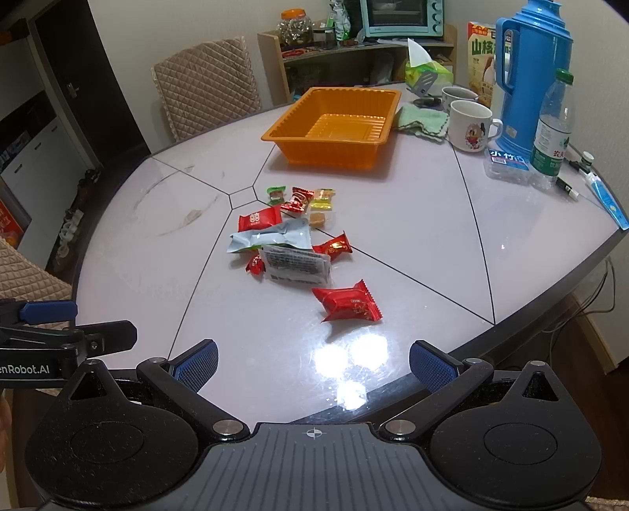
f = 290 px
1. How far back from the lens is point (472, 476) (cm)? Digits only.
3.8
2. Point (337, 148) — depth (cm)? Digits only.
45.3
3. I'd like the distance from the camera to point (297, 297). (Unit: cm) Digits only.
34.8
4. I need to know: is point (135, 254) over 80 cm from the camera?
No.
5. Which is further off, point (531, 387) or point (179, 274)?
point (179, 274)
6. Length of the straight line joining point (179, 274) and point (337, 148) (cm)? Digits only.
31.8
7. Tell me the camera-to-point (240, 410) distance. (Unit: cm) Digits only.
27.5
